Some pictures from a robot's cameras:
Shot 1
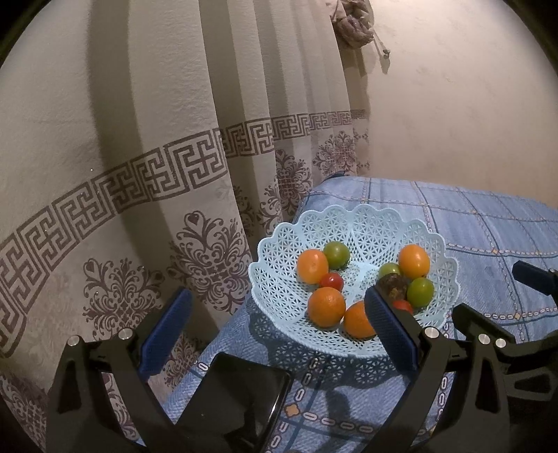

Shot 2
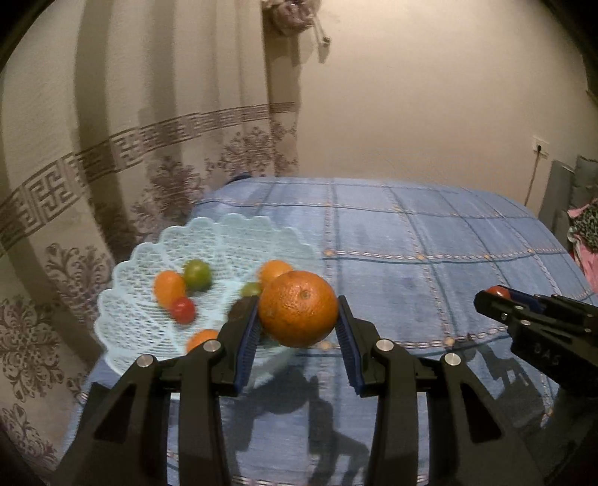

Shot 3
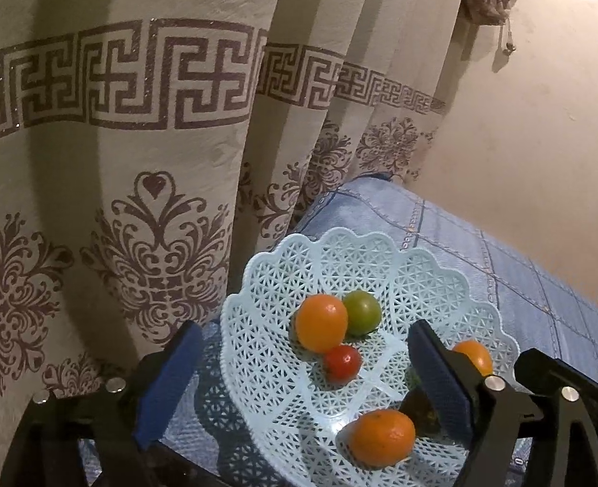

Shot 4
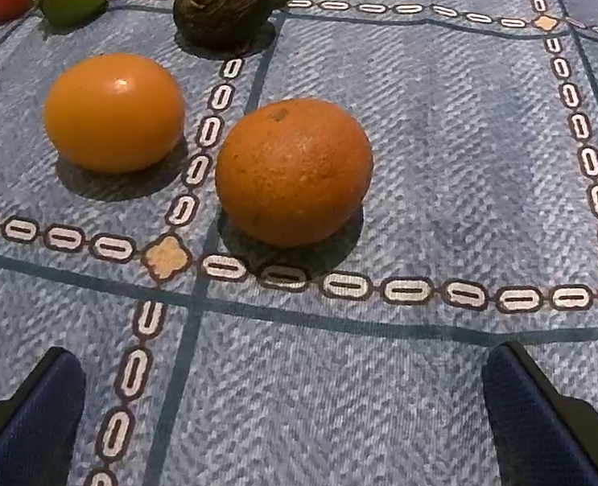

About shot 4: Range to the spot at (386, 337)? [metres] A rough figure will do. approximately 0.12 meters
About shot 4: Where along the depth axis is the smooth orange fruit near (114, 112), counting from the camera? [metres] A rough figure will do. approximately 0.12 meters
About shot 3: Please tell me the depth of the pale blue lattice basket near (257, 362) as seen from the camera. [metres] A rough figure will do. approximately 0.17 meters
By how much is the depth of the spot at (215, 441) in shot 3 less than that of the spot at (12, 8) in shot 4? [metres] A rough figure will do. 0.06 meters
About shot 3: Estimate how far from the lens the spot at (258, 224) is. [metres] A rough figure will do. approximately 0.27 meters
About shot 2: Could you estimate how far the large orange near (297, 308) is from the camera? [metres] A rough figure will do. approximately 0.10 meters
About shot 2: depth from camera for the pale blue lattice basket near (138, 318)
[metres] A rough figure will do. approximately 0.19 meters
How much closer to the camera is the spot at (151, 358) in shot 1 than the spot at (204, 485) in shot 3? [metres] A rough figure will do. 0.05 meters
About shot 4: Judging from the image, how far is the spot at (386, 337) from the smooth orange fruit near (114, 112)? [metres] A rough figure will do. approximately 0.09 meters
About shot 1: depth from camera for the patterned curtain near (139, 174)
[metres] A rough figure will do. approximately 0.18 meters
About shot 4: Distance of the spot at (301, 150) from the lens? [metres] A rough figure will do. approximately 0.11 meters
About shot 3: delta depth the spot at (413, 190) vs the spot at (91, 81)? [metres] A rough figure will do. approximately 1.01 meters
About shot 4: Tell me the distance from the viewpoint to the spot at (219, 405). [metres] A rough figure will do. approximately 0.11 meters
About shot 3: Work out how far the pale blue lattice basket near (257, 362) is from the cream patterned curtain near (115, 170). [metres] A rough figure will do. approximately 0.13 meters
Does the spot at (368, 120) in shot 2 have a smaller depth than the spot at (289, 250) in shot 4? no
